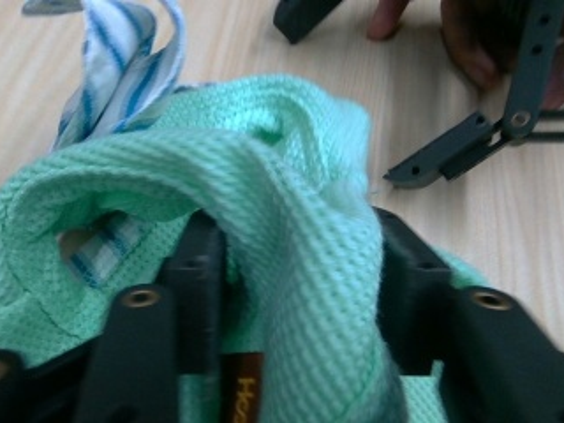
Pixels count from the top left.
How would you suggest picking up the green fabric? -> Pinch a raised fold gently between the jaws and lift slowly so it doesn't snag.
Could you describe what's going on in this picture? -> A black gripper is reaching toward a bunched-up, textured mint-green cloth on a light wood-grain surface, with some blue-and-white striped fabric beside it. At the top right there are more black jointed parts and what looks like someone's fingers.
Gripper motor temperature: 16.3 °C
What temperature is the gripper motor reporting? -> 16.3 °C
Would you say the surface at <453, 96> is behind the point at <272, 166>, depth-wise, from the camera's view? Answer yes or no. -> Yes.
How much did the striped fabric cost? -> I can't tell from the photo.
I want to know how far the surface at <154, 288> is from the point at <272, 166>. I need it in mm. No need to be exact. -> 34 millimetres.
